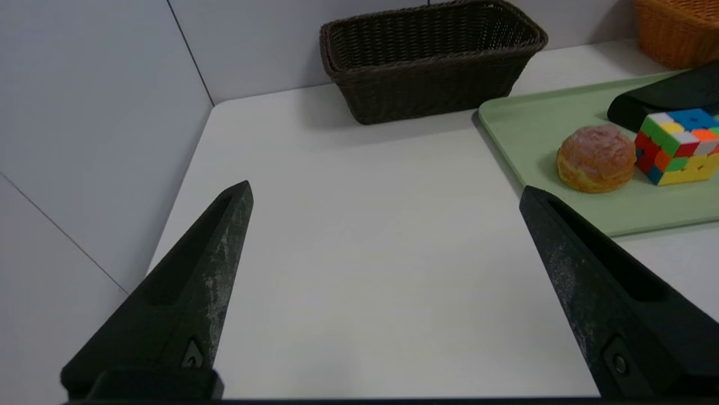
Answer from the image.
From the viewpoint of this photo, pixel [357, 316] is 322 millimetres away.
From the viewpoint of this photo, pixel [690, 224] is 344 millimetres away.
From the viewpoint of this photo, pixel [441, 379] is 275 millimetres away.
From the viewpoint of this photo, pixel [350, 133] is 529 millimetres away.
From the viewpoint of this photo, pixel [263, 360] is 303 millimetres away.
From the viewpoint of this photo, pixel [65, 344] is 290 millimetres away.
